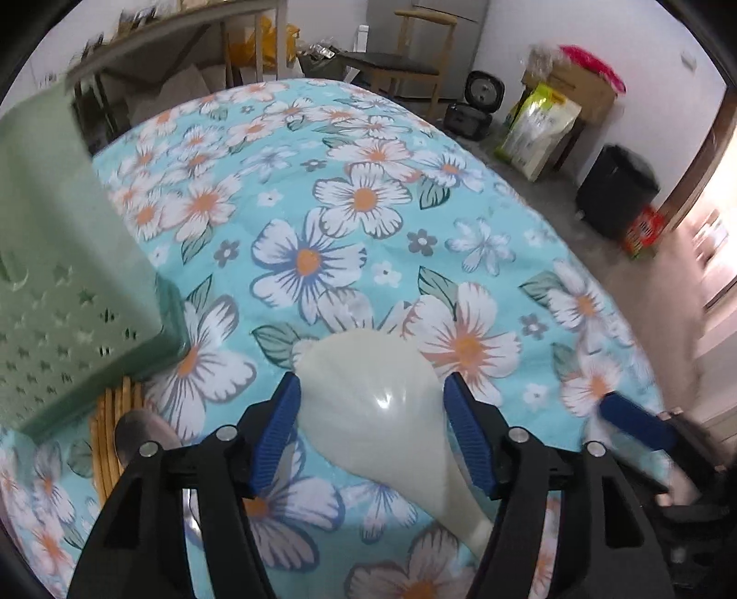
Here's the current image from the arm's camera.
**Which has more distance from the camera: the floral tablecloth located at column 350, row 194 or the cream rice paddle located at column 383, row 406?
A. the cream rice paddle
B. the floral tablecloth**
B.

**Which has more distance from the camera: the dark spoon located at column 138, row 433 or the spot at column 282, row 110?
A. the dark spoon located at column 138, row 433
B. the spot at column 282, row 110**
B.

**Which has more distance from the camera: the spot at column 278, row 105 or the spot at column 396, row 262?
A. the spot at column 396, row 262
B. the spot at column 278, row 105**
B.

